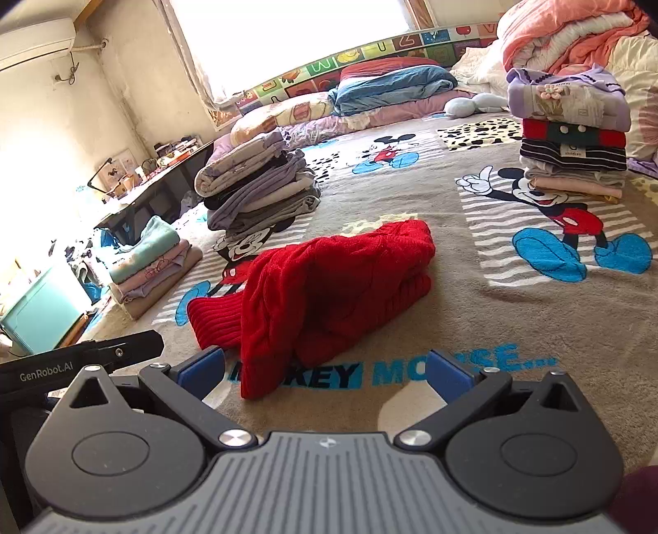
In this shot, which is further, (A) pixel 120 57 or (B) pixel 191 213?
(A) pixel 120 57

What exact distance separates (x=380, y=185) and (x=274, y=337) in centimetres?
45.7

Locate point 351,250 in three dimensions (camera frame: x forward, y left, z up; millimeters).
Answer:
(292, -25, 25)

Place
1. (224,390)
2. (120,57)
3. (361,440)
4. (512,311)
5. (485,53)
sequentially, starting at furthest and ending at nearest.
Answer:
(120,57), (485,53), (224,390), (512,311), (361,440)

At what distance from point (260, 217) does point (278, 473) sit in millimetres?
687

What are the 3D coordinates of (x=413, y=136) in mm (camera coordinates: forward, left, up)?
(883, -286, 455)

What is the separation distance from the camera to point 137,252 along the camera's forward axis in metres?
0.597

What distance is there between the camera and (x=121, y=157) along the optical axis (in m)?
1.802

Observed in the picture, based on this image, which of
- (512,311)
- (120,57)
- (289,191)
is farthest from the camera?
(120,57)

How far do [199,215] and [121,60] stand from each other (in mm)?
1893

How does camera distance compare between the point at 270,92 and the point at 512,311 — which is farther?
the point at 270,92

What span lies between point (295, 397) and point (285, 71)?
70.93 inches

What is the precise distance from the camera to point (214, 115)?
1768mm

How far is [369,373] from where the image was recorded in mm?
298

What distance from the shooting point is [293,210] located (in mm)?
674

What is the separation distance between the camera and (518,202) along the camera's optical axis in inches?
16.23

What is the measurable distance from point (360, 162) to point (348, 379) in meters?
0.694

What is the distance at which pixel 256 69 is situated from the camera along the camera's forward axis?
1.557 m

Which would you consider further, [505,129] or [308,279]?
[505,129]

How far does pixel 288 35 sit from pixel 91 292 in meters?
1.811

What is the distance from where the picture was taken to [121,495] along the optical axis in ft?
0.109

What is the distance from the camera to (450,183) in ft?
1.754

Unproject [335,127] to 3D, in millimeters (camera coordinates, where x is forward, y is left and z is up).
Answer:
(1255, -46, 672)
